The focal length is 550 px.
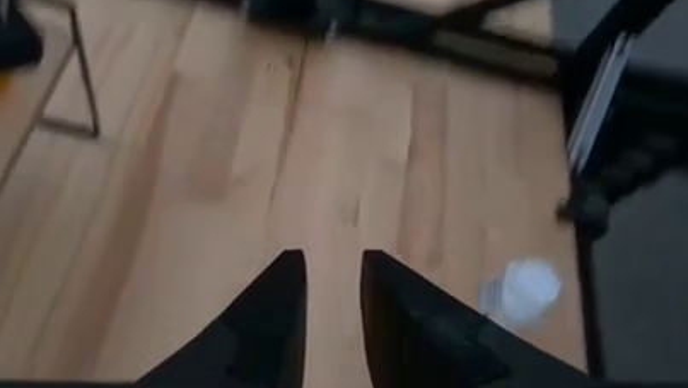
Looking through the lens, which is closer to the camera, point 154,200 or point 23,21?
point 23,21

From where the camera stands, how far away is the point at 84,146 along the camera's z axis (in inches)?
21.01

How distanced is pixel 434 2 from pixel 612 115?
27.4 cm

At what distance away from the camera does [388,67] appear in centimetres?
68.6

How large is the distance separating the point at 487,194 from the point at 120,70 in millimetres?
429

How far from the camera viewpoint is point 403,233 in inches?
22.87

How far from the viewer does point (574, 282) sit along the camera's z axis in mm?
605

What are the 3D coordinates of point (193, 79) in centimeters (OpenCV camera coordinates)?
(-16.9, -12.8, 60.5)

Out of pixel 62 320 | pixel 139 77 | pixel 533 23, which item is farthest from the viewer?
pixel 533 23

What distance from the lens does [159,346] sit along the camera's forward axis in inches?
18.28

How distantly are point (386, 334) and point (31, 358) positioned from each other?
0.444m

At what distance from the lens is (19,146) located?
1.191 feet

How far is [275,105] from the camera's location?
24.26 inches

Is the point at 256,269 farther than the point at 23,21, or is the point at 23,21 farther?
the point at 256,269

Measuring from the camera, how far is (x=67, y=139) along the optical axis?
53.2cm

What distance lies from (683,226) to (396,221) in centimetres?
163.7

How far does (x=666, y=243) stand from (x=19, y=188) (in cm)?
185.1

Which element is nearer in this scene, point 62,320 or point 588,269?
point 62,320

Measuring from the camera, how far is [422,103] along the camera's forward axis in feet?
2.204

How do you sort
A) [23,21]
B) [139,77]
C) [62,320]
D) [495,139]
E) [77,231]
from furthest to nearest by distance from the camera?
[495,139]
[139,77]
[77,231]
[62,320]
[23,21]

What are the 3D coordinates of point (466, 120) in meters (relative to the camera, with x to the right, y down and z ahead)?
(0.145, -0.088, 0.678)

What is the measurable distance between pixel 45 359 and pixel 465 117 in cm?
51.4

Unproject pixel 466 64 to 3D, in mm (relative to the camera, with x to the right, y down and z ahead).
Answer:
(155, -165, 719)
